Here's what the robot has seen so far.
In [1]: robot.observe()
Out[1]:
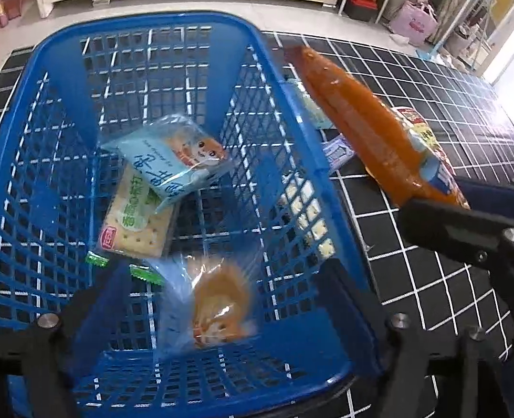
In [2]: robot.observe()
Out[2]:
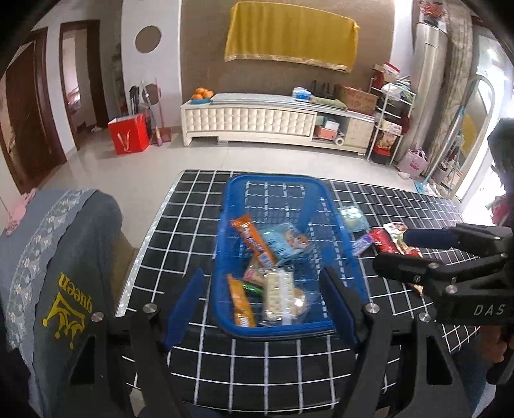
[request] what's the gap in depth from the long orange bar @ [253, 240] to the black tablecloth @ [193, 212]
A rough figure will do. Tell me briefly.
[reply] 12 centimeters more distance.
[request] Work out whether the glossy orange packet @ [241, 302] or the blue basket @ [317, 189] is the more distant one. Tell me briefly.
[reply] The blue basket, it's more distant.
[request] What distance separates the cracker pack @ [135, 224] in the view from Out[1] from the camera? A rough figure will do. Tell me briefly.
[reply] Approximately 23 centimeters.
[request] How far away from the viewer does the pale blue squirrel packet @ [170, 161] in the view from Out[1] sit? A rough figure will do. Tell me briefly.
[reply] It's 22 centimeters away.
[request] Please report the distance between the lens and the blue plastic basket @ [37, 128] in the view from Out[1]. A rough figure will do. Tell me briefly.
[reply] Roughly 15 centimeters from the viewpoint.
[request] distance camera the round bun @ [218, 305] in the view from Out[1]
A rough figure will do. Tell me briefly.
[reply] It's 22 centimeters away.
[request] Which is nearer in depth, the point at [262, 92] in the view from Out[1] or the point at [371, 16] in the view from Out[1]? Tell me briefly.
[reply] It's the point at [262, 92] in the view from Out[1].
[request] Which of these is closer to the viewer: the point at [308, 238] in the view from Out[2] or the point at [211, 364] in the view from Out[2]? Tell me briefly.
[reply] The nearer one is the point at [211, 364] in the view from Out[2].
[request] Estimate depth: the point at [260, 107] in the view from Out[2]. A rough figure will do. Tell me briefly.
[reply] Approximately 143 centimeters.
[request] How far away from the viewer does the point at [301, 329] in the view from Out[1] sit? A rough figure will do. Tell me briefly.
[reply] Its depth is about 16 centimeters.
